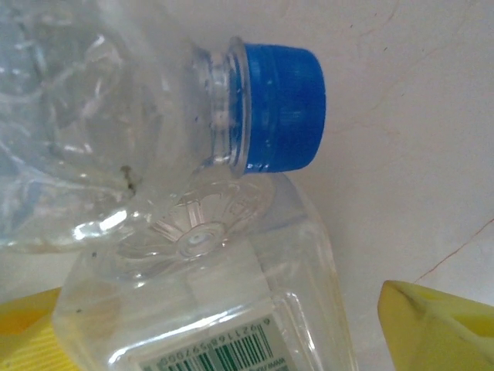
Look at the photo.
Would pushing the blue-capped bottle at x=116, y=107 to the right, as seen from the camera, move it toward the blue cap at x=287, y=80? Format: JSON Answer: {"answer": "yes"}
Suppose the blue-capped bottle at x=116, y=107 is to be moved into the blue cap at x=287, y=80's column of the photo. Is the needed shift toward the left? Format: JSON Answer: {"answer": "no"}
